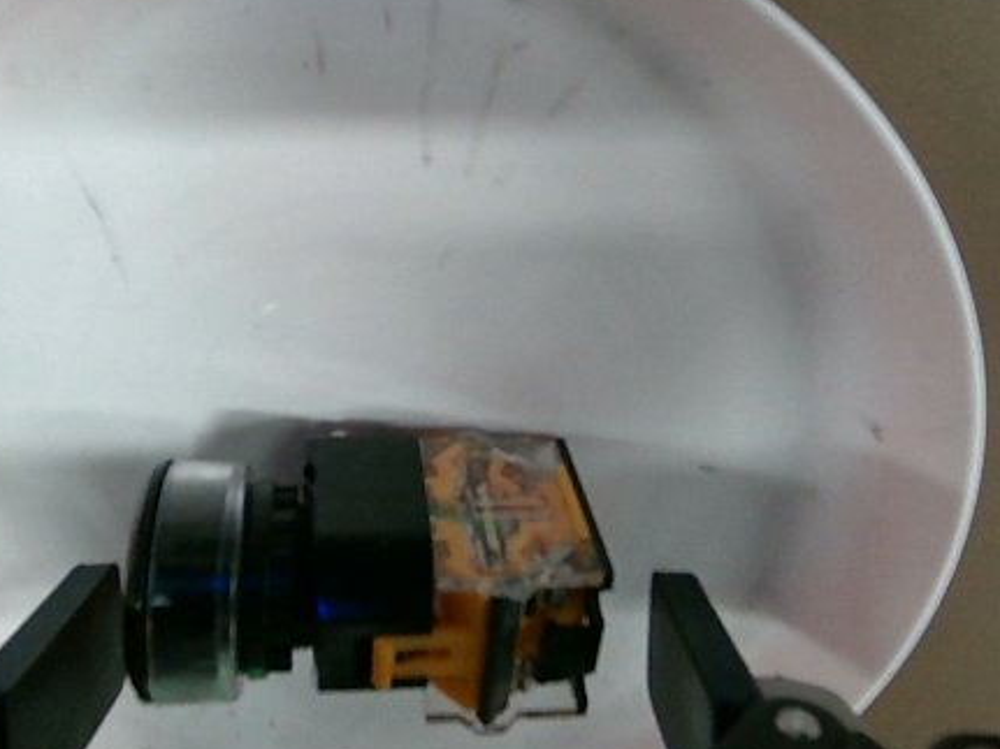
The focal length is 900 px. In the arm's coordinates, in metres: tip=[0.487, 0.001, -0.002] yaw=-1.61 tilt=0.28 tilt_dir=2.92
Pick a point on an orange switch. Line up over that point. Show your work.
Orange switch: at (379, 587)
Where the gripper would land: (395, 585)
Error right in the picture: about 0.003 m
Error up in the picture: about 0.030 m
Picture right, in the arm's axes = (cos(yaw), sin(yaw)) = (cos(-1.61), sin(-1.61)) = (-0.039, -0.999)
Picture up, in the arm's axes = (-sin(yaw), cos(yaw)) = (0.999, -0.039)
Move = error right * picture right + error up * picture up = 0.003 * (-0.039, -0.999) + 0.030 * (0.999, -0.039) = (0.030, -0.004) m
Target = tip + move = (0.487, 0.001) + (0.030, -0.004) = (0.517, -0.003) m
Length of the move = sqrt(0.030^2 + (-0.004)^2) = 0.030 m
Lined up before the move (within 0.02 m)? 0.030 >= 0.02, so no
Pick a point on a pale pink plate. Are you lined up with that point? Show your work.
Pale pink plate: at (402, 170)
Where the gripper would land: (395, 585)
Error right in the picture: about 0.004 m
Error up in the picture: about 0.079 m
Picture right, in the arm's axes = (cos(yaw), sin(yaw)) = (cos(-1.61), sin(-1.61)) = (-0.039, -0.999)
Picture up, in the arm's axes = (-sin(yaw), cos(yaw)) = (0.999, -0.039)
Move = error right * picture right + error up * picture up = 0.004 * (-0.039, -0.999) + 0.079 * (0.999, -0.039) = (0.079, -0.007) m
Target = tip + move = (0.487, 0.001) + (0.079, -0.007) = (0.566, -0.006) m
Length of the move = sqrt(0.079^2 + (-0.007)^2) = 0.079 m
Lined up (within 0.02 m)? 0.079 >= 0.02, so no
